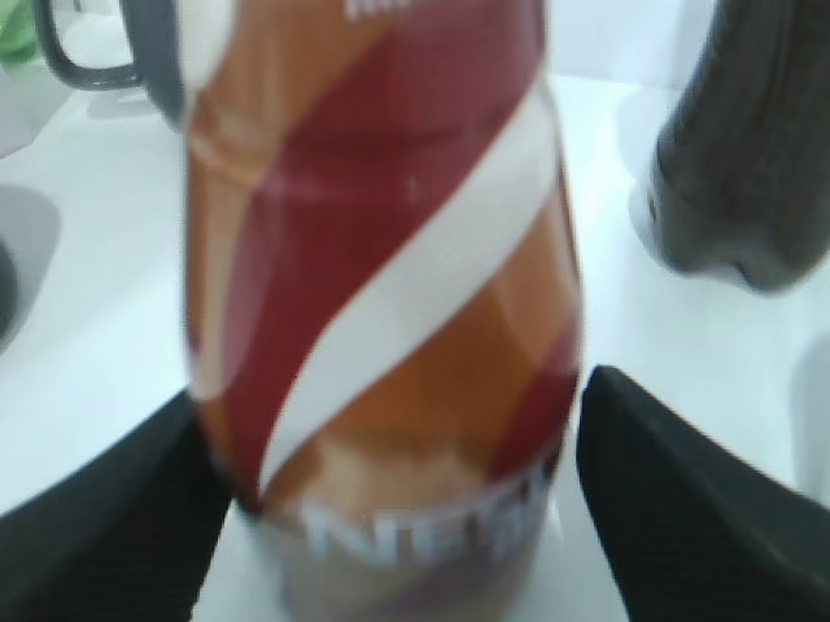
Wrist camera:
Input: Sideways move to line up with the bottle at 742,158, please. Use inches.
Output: Maybe 3in right.
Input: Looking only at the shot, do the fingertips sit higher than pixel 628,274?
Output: No.
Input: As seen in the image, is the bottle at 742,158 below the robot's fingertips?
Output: No.
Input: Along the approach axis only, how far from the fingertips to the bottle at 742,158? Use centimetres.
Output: Approx. 6cm.
